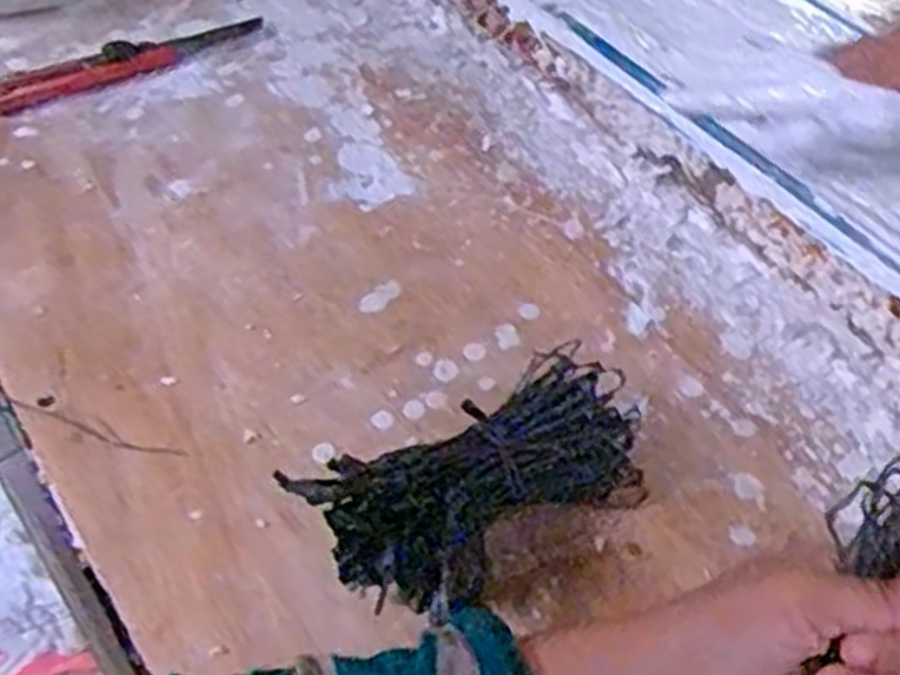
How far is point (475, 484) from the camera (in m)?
0.435
